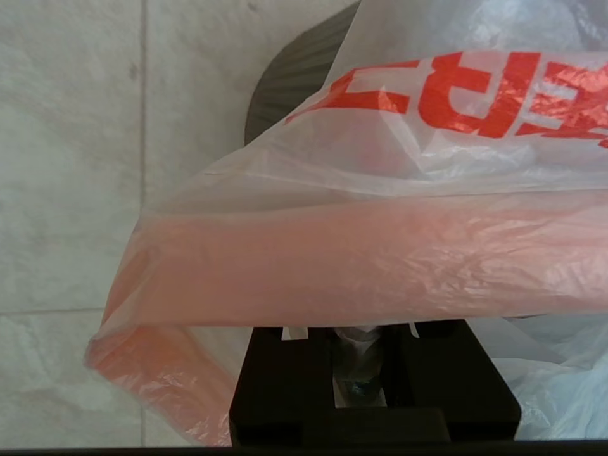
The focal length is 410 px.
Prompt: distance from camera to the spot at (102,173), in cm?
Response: Estimated at 32.1 cm.

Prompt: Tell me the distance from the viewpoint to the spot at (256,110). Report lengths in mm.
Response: About 331 mm from the camera.

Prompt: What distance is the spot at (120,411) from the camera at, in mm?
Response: That's 387 mm.

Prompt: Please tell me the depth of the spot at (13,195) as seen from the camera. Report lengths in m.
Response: 0.306 m or so.

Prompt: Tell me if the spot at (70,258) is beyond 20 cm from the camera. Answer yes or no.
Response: Yes.

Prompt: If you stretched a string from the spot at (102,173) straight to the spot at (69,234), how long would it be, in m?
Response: About 0.057 m, straight-line.

